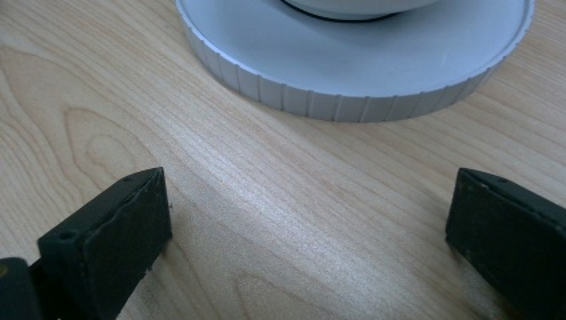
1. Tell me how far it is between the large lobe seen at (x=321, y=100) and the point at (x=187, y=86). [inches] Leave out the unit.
2.3
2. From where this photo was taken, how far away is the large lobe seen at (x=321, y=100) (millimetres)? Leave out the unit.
106
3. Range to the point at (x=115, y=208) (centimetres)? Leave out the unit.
6.4
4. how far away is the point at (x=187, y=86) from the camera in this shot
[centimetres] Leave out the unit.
12.3
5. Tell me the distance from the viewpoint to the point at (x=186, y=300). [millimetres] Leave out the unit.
86
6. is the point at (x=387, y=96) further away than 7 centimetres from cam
Yes
